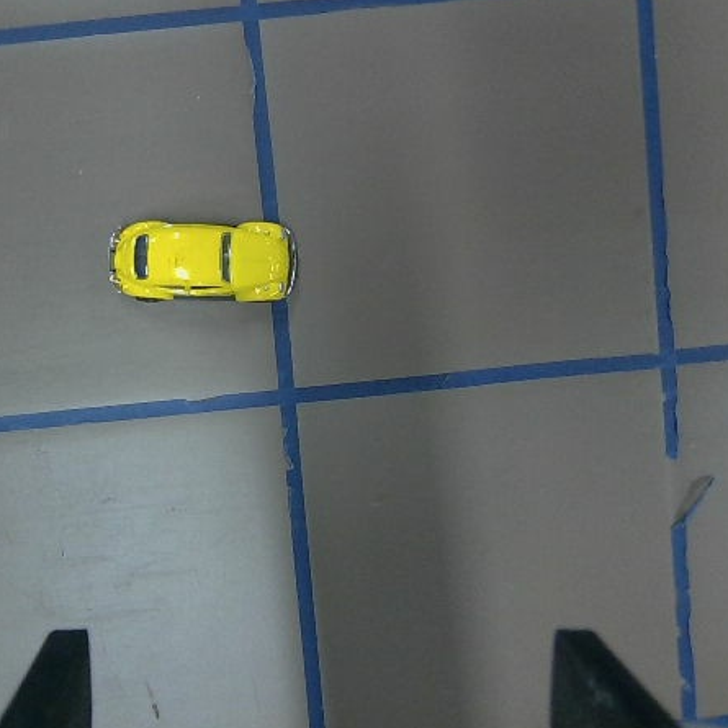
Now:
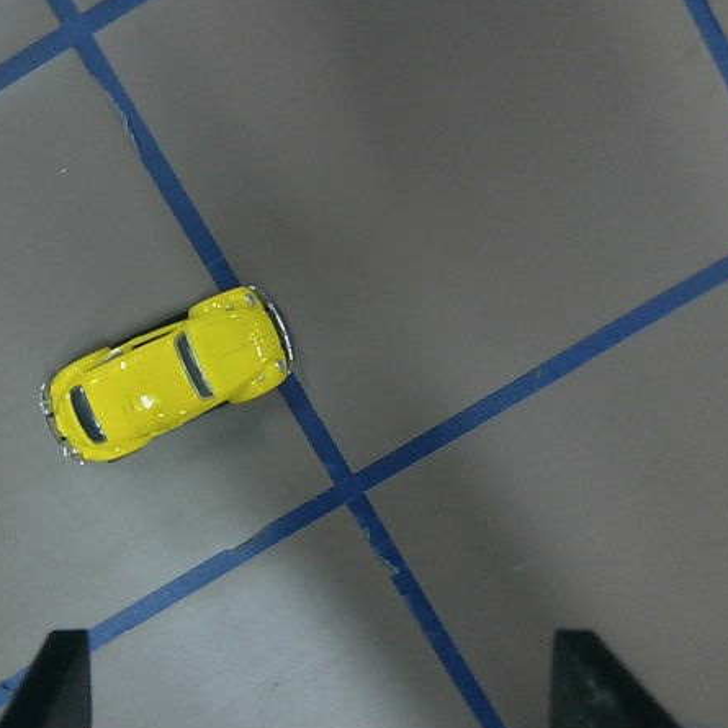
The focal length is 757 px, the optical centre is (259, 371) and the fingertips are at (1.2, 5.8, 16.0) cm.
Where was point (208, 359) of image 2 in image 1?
[238, 256]
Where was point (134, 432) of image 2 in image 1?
[168, 281]
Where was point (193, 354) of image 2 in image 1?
[230, 248]
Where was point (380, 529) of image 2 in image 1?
[294, 433]
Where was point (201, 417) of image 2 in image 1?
[212, 299]
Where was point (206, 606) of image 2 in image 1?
[152, 431]
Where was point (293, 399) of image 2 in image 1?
[278, 319]
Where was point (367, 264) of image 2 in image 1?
[368, 255]
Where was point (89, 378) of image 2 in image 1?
[154, 233]
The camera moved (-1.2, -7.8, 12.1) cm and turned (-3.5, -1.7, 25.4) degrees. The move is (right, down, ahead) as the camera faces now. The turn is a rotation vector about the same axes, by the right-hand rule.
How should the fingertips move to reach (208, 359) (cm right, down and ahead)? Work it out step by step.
Match in image 1: (238, 256)
Lens distortion: small
Without the rotation = (238, 256) rotated by (3.5, 1.7, -25.4) degrees = (202, 225)
Shift in y = 225 - 359 = -134 px
Pixels from centre = 225 - 371 = -146 px
Depth = (focal length · move down - pixels from centre · move ahead) / shift = (757 · (-7.8) - (-146) · 12.1) / (-134) = (-5904.6 - (-1766.6)) / (-134) = -4138 / (-134) = 30.9 cm
Right of the camera = (x - centre x) · depth / focal length = (208 - 259) · 30.9 / 757 = -2.1 cm
Down from the camera = (y - centre y) · depth / focal length = (359 - 371) · 30.9 / 757 = -0.5 cm
Offset = (right, down, depth) - fingertips = (-2.1, -0.5, 30.9) - (1.2, 5.8, 16.0) = (-3.3, -6.3, 14.9) cm
Would closing now pinch that exact spot? no
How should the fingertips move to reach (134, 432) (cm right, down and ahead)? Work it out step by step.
Match in image 1: (168, 281)
Lens distortion: small
Without the rotation = (168, 281) rotated by (3.5, 1.7, -25.4) degrees = (149, 279)
Shift in y = 279 - 432 = -153 px
Pixels from centre = 279 - 371 = -92 px
Depth = (focal length · move down - pixels from centre · move ahead) / shift = (757 · (-7.8) - (-92) · 12.1) / (-153) = (-5904.6 - (-1113.2)) / (-153) = -4791.4 / (-153) = 31.3 cm
Right of the camera = (x - centre x) · depth / focal length = (134 - 259) · 31.3 / 757 = -5.2 cm
Down from the camera = (y - centre y) · depth / focal length = (432 - 371) · 31.3 / 757 = 2.5 cm
Offset = (right, down, depth) - fingertips = (-5.2, 2.5, 31.3) - (1.2, 5.8, 16.0) = (-6.4, -3.3, 15.3) cm
Would closing now pinch that exact spot? no
